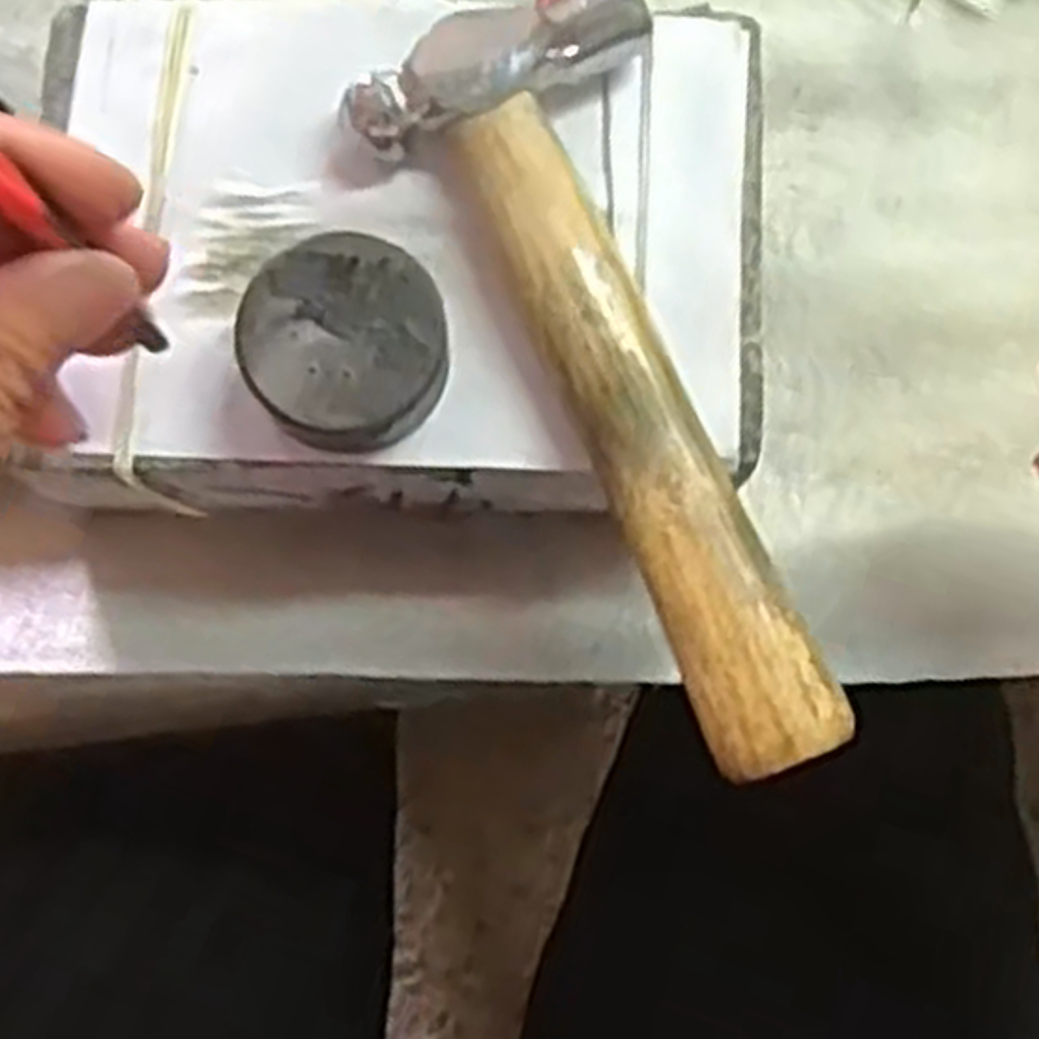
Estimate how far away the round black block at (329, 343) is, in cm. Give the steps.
Opposite edges: (345, 231), (345, 456)
True size ~ 4.2 cm
Size in pixels = 456 - 231 = 225 px
Focal length ~ 1410 px
Distance = focal length * true size / size in pixels = 1410 * 4.2 / 225 = 26.3 cm
